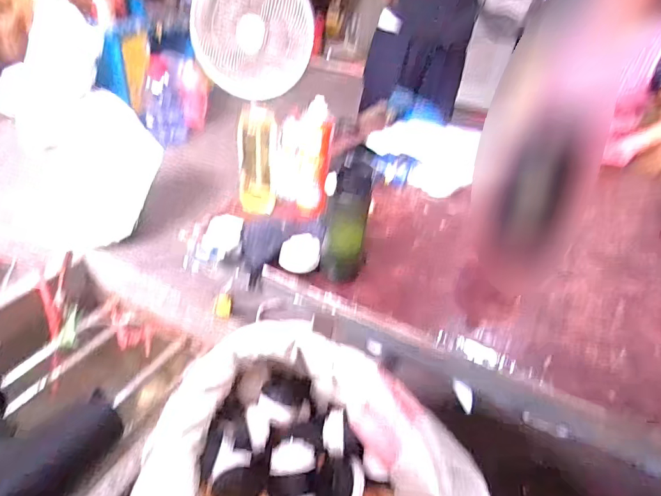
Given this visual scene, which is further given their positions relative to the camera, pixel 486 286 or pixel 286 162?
pixel 286 162

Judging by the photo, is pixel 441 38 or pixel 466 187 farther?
pixel 441 38

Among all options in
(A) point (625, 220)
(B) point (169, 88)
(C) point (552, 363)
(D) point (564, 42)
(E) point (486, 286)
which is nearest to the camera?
(C) point (552, 363)

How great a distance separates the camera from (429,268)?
83.1 centimetres

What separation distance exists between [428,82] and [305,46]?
675 millimetres

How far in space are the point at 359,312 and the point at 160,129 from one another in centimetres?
238.8

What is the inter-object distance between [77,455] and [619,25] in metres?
1.773

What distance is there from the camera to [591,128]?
143.9 centimetres

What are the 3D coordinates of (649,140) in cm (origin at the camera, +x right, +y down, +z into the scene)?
(99.6, -33.4, 138.0)

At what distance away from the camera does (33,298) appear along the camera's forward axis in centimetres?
92.9

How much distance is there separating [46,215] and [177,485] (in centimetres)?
187.4

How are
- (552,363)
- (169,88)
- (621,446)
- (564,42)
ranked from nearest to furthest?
(621,446) → (552,363) → (564,42) → (169,88)

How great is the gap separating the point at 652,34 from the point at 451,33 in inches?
24.71

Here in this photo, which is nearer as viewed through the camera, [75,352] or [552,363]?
[552,363]

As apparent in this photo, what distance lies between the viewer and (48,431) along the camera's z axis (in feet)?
2.254

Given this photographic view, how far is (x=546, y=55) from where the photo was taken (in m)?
1.558

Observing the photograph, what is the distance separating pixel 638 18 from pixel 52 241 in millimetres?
2303

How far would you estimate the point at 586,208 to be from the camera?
1.053 m

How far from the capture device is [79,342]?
0.934 meters

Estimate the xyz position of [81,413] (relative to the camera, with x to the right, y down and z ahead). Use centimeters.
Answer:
(-40.2, 26.8, 71.4)

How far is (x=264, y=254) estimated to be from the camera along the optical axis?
0.786 meters

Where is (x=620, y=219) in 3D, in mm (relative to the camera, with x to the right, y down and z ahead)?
(671, -66, 1024)

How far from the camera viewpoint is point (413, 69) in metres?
1.747
